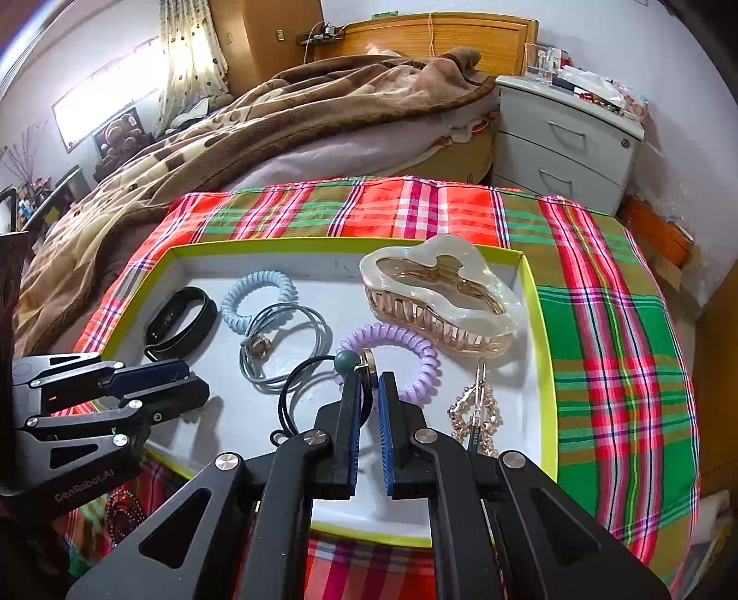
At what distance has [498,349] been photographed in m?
0.137

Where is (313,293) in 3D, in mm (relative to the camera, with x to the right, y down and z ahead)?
(-36, -11, 187)

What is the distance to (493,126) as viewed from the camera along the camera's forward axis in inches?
24.28

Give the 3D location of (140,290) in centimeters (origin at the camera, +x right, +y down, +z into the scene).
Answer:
(-18.6, -1.6, 17.8)

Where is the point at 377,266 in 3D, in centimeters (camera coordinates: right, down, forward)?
(0.6, -2.4, 15.5)

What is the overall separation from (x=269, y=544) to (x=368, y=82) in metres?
1.073

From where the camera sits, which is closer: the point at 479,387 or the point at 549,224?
the point at 479,387

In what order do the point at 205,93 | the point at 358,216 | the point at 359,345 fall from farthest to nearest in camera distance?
the point at 205,93 → the point at 358,216 → the point at 359,345

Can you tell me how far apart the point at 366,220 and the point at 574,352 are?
18.2 centimetres

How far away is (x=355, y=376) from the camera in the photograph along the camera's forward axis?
4.41 inches

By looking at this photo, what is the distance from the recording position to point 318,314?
0.552ft

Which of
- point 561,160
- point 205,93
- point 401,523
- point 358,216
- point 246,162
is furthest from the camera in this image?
point 205,93

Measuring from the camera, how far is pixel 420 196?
235 mm

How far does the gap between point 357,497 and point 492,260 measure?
0.489 feet

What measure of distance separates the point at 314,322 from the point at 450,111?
622mm

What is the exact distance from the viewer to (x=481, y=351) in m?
0.138

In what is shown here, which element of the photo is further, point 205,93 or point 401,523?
point 205,93

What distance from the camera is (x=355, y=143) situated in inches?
18.05

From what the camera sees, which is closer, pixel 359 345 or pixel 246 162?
pixel 359 345

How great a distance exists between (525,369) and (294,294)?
0.488ft

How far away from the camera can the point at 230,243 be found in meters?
0.192

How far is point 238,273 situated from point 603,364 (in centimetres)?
26.8

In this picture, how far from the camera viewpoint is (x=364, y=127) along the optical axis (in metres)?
0.453
